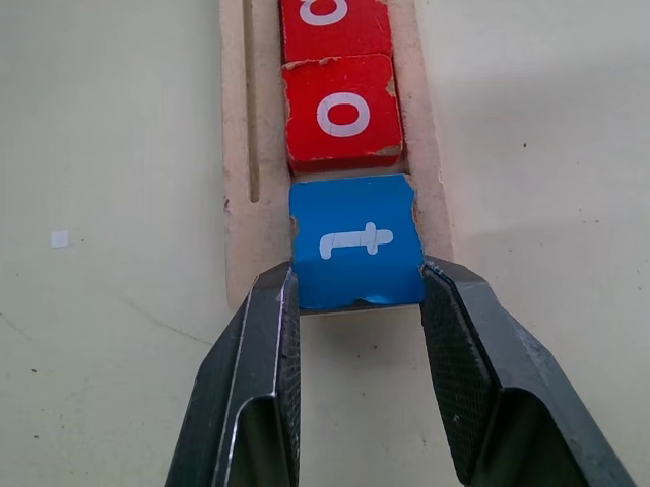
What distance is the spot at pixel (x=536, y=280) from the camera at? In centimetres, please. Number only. 11.0
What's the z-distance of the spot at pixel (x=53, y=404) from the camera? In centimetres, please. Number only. 10.9
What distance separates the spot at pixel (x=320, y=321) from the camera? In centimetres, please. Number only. 10.8
